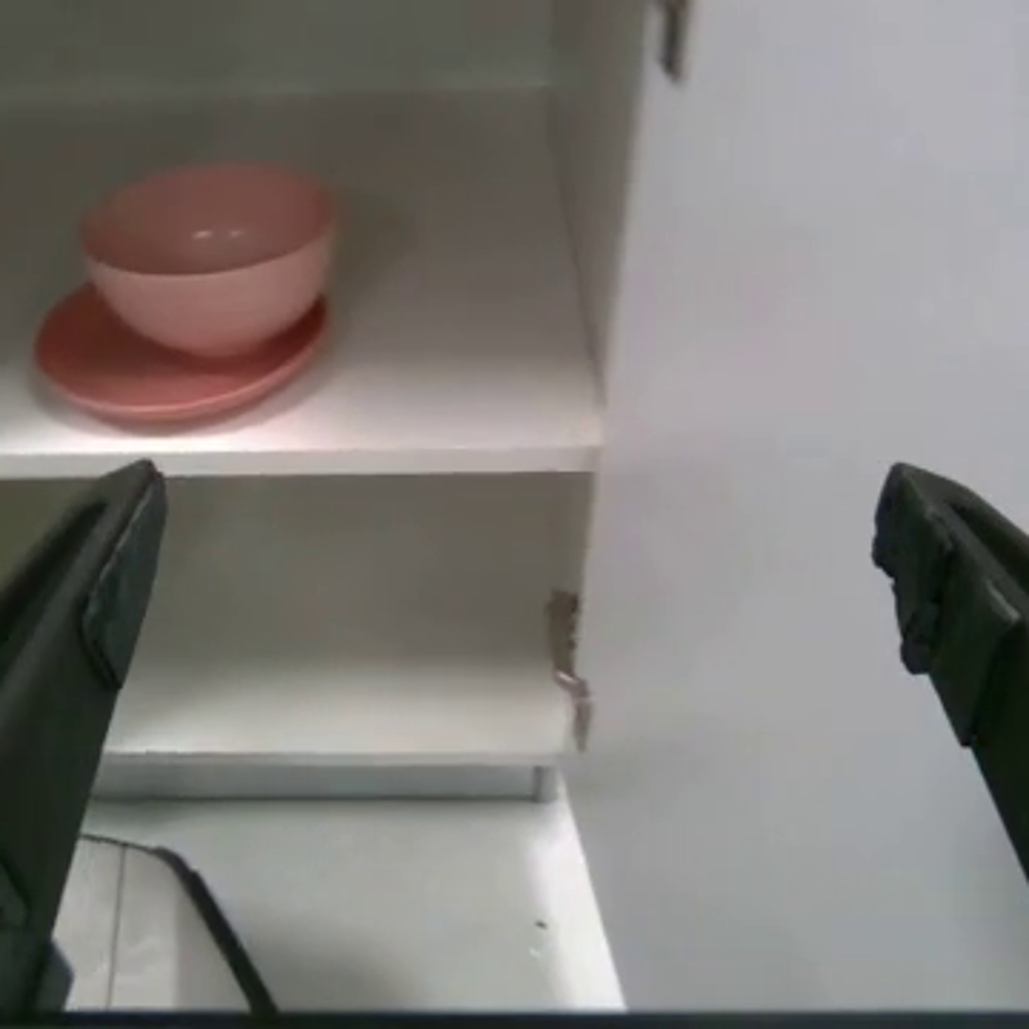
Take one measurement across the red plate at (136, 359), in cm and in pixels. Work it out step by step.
True size ≈ 15.2 cm
Edge pixels: (34, 352), (300, 371)
Size in pixels = √((300 − 34)² + (371 − 352)²) = 267 px
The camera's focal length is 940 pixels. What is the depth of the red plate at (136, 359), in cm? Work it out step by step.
Depth = focal length × true size ÷ size in pixels = 940 × 15.2 ÷ 267 = 53.5 cm
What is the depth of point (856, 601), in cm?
24.9
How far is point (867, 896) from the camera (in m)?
0.268
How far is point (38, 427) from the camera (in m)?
0.504
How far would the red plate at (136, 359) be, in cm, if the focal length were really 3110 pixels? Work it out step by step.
Depth = focal length × true size ÷ size in pixels = 3110 × 15.2 ÷ 267 = 177.0 cm
